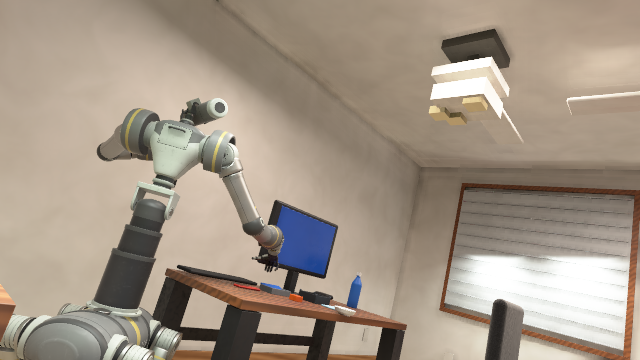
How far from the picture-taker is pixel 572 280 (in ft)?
12.70

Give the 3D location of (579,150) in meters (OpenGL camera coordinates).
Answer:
(2.589, 0.294, -3.801)

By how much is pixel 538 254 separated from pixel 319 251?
2.98 meters

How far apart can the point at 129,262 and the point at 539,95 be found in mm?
3153

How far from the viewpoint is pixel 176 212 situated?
2802 mm

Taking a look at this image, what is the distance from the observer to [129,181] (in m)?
2.55

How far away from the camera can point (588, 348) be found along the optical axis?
3616 mm

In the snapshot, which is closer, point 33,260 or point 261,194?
point 33,260

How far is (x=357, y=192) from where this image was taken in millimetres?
4410

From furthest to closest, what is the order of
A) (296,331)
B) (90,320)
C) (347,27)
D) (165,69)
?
1. (296,331)
2. (347,27)
3. (165,69)
4. (90,320)

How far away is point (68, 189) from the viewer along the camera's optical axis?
229.5 centimetres

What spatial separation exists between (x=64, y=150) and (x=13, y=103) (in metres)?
0.34

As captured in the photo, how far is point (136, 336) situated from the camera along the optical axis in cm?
138.8

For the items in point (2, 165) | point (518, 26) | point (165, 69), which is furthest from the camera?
point (165, 69)

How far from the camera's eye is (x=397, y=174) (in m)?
5.04

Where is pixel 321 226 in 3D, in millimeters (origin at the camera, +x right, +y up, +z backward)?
(9, -292, -2389)

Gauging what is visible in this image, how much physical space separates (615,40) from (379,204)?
2887 millimetres

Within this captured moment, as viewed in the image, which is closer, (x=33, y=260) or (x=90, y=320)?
(x=90, y=320)

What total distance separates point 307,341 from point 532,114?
2.71 meters

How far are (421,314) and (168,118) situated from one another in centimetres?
378.0

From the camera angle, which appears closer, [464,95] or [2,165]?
[2,165]

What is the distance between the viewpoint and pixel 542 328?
3874 mm

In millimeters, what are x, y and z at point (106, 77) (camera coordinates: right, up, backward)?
(-1359, 653, -2426)
